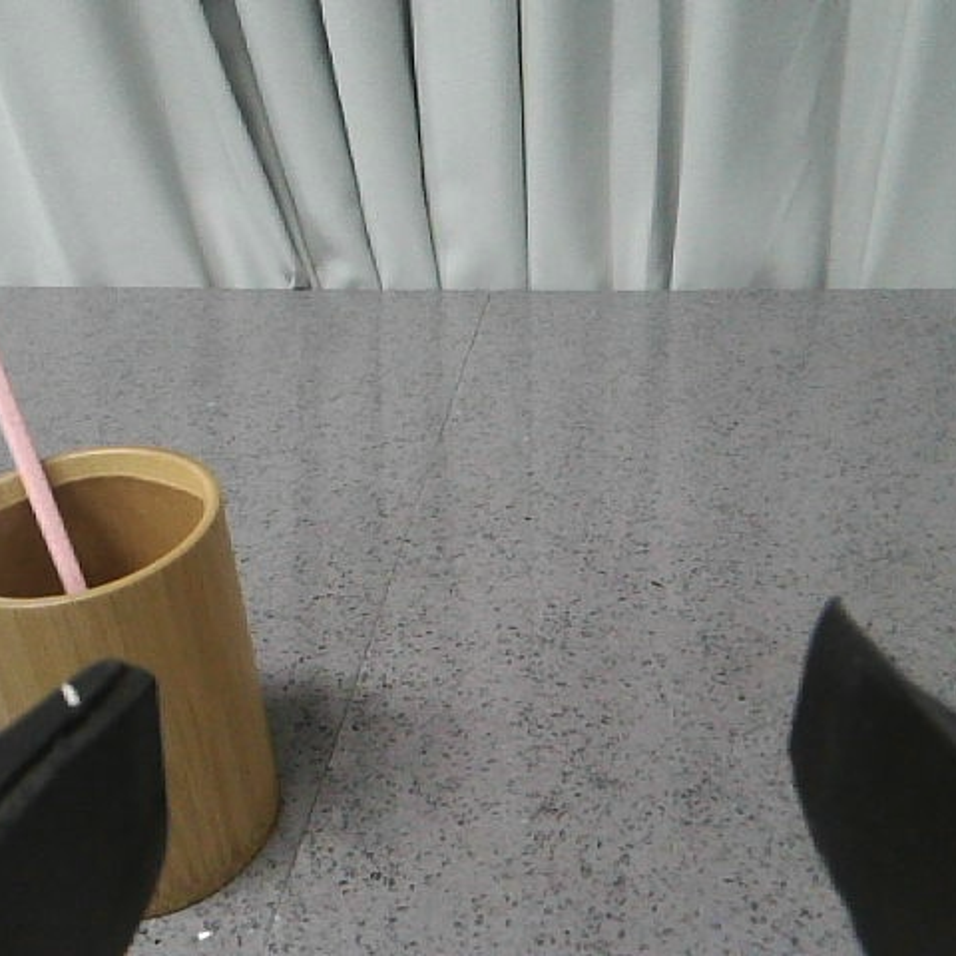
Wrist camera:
**Would taping a card over the right half of the image leave the bamboo cylinder at (160, 606) mostly uncovered?**
yes

**In the camera image, if the gripper moves a little to the left, is it moving away from or toward the bamboo cylinder at (160, 606)?**
toward

